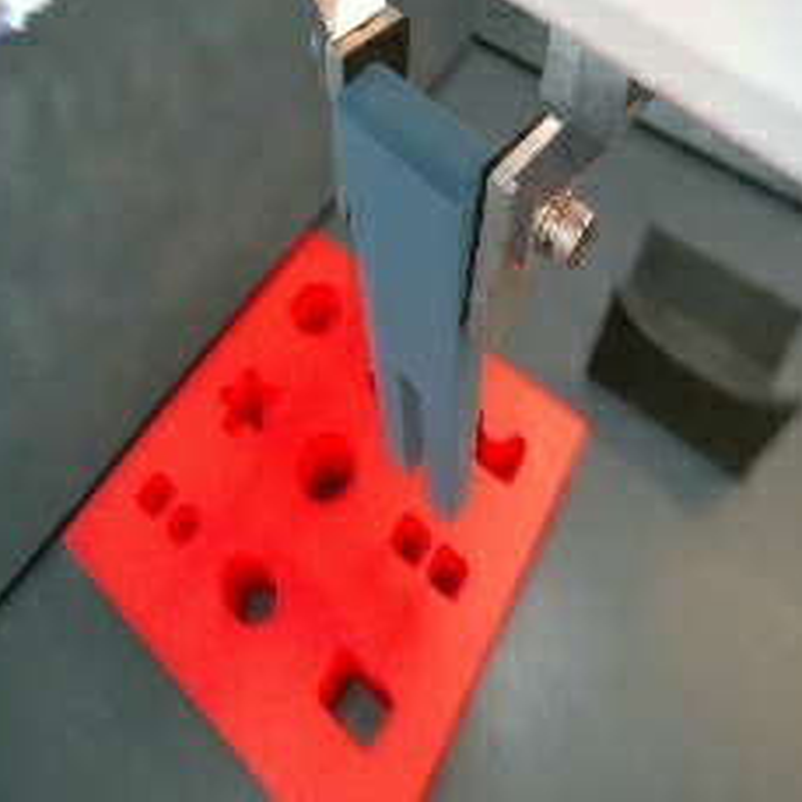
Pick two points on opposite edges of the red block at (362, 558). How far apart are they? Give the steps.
Real span ≈ 22.9 cm
Edge pixels: (162, 414), (488, 650)
Apparent span = √((488 - 162)² + (650 - 414)²) = 402 px
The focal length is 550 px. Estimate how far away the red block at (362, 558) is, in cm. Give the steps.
Distance = focal length · real span / apparent span = 550 · 22.9 / 402 = 31.3 cm
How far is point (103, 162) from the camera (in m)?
0.39
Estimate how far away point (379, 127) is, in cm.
12.5
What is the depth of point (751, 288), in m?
0.40
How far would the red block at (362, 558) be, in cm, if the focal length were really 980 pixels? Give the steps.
Distance = focal length · real span / apparent span = 980 · 22.9 / 402 = 55.8 cm
